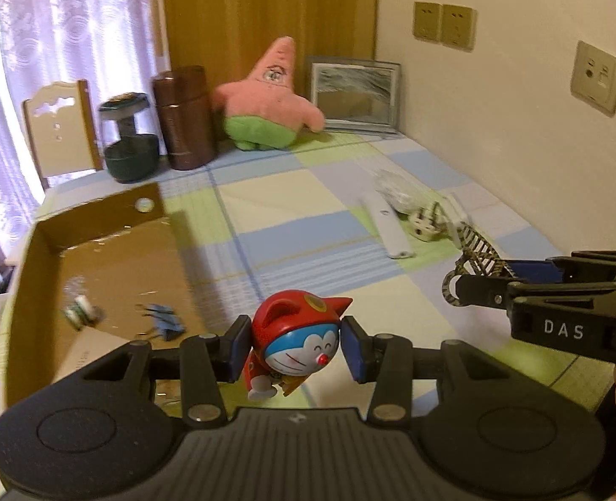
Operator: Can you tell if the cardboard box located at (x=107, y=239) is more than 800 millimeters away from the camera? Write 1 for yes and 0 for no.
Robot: 0
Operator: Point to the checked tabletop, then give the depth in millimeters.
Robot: (x=313, y=213), 466 millimeters
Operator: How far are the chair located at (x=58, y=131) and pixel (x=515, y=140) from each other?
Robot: ~1440 millimeters
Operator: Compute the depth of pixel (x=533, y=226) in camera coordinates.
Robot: ~454 millimeters
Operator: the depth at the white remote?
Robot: ~429 millimeters
